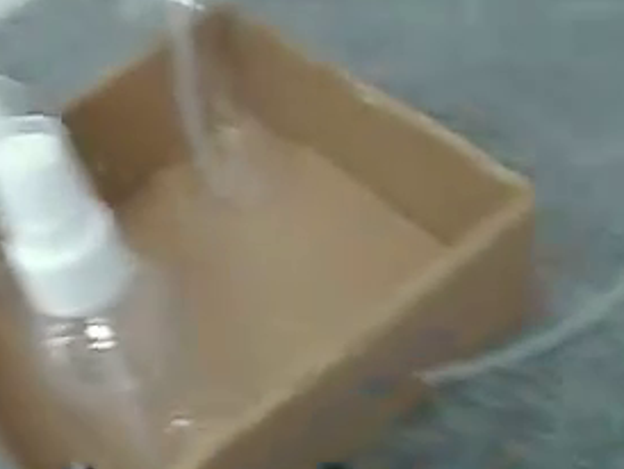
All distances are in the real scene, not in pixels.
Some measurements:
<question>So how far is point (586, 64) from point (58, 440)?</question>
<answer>About 0.263 meters</answer>
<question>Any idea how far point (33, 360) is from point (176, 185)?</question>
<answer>About 0.101 meters</answer>
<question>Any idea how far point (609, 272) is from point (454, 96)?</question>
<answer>About 0.115 meters</answer>
